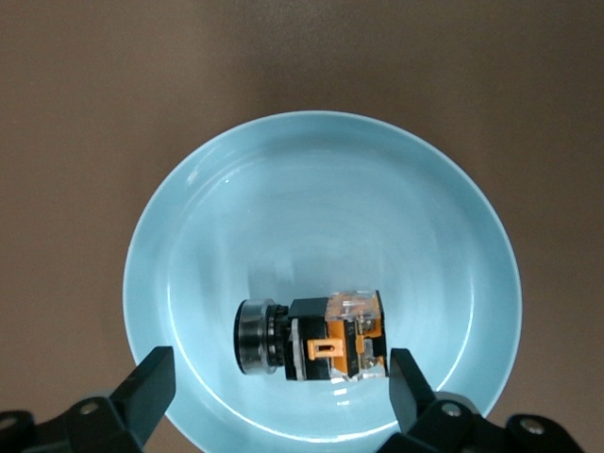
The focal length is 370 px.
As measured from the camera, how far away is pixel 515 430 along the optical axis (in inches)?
3.73

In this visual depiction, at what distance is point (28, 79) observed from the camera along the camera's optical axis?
0.19 m

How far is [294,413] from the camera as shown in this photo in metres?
0.19

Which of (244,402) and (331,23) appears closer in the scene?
(331,23)

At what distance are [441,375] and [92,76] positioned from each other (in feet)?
0.76

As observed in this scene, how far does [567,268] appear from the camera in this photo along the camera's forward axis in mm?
176

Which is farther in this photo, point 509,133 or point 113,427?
point 509,133

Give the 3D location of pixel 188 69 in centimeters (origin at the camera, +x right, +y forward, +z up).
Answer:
(-5.8, 18.0, 8.0)

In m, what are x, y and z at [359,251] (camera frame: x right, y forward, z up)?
(0.026, 0.178, -0.010)

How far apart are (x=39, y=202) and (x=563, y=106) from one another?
0.27 metres

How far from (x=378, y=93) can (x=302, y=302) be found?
0.344 ft

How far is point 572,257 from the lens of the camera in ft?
0.57

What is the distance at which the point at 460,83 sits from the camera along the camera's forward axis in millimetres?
169

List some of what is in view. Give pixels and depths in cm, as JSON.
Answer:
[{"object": "switch", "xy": [316, 336], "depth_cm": 15.4}]

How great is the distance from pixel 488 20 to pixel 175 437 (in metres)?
0.27

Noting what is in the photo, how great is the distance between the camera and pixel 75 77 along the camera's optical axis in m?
0.19

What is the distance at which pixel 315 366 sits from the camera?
0.510ft

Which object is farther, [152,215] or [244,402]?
[244,402]
